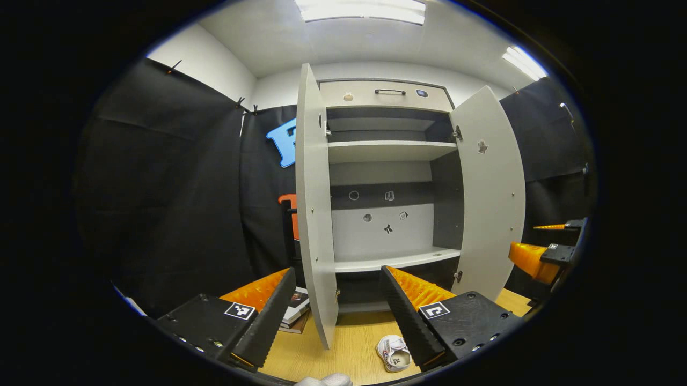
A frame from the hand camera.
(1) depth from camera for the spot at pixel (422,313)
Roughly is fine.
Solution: Roughly 6 cm
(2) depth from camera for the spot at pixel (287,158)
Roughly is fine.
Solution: Roughly 97 cm
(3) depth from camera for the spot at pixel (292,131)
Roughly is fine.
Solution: Roughly 97 cm
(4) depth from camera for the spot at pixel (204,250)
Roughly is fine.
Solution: Roughly 57 cm
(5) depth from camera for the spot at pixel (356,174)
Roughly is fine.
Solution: Roughly 67 cm
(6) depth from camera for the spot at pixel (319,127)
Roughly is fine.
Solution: Roughly 35 cm
